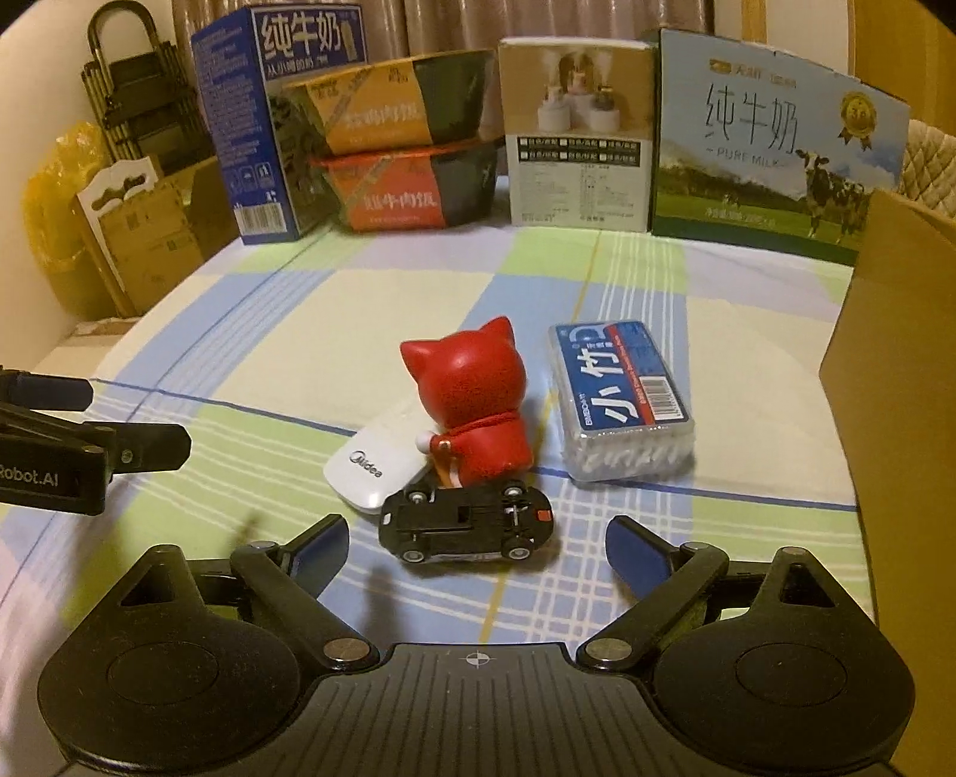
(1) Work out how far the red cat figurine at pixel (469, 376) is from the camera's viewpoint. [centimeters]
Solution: 17.1 cm, roughly.
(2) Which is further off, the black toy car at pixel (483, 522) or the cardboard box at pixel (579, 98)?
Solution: The cardboard box, I'd say.
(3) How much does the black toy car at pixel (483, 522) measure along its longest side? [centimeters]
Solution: Roughly 6.4 cm at its longest.
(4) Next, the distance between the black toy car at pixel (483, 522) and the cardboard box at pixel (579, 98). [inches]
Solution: Straight line: 13.1 in.
